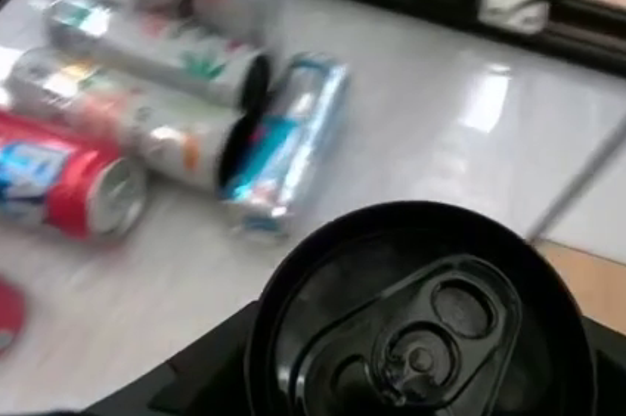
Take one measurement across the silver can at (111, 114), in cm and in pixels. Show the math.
Actual size ≈ 16.0 cm
Opposite edges: (7, 79), (237, 156)
Size in the image = √((237 - 7)² + (156 - 79)²) = 243 px
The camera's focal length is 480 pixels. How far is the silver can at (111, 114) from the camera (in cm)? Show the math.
Distance = focal length × actual size / size in the image = 480 × 16.0 / 243 = 31.6 cm
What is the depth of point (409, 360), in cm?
8.6
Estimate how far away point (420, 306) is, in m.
0.088
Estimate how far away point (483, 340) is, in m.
0.085
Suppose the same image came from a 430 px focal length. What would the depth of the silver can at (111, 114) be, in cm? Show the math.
Distance = focal length × actual size / size in the image = 430 × 16.0 / 243 = 28.3 cm
